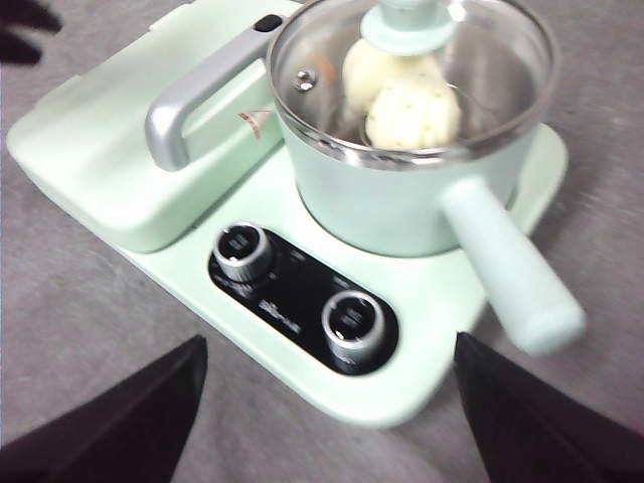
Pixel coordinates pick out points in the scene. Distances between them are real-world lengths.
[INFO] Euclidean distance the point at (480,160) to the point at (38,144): 30.1 cm
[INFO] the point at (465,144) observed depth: 21.4 cm
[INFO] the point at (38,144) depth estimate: 32.5 cm
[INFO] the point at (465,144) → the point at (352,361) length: 12.7 cm
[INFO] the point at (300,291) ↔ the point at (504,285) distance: 12.1 cm
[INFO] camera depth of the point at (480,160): 22.0 cm
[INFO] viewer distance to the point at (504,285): 20.0 cm
